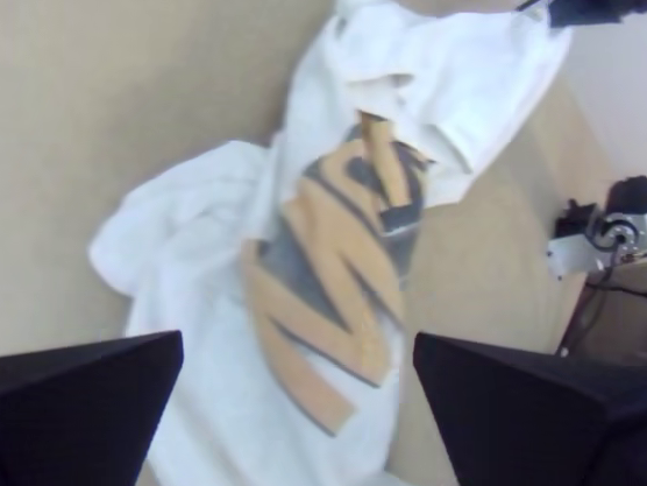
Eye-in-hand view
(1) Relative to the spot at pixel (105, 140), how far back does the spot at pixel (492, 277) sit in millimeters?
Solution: ~150 mm
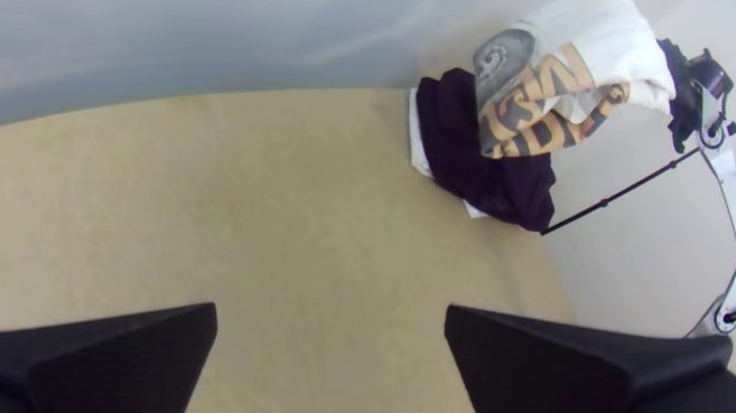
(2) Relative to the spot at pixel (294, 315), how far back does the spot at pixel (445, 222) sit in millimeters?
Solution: ~213 mm
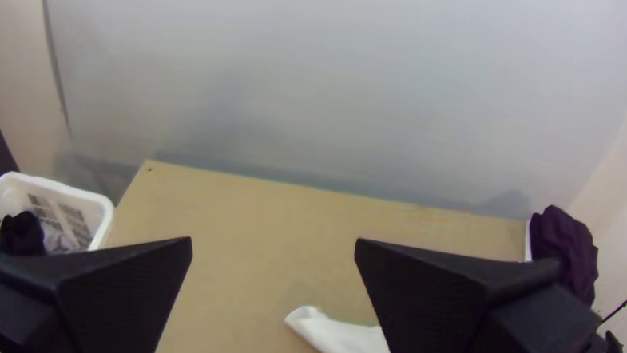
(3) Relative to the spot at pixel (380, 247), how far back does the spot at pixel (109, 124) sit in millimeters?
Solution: ~480 mm
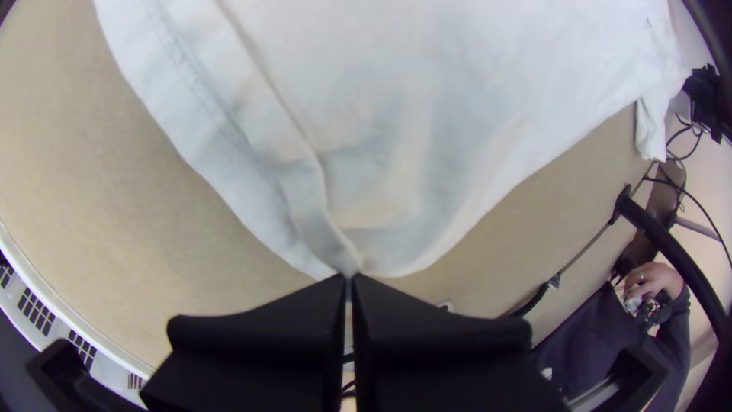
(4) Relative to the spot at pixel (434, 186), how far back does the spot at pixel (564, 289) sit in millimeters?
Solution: ~147 mm
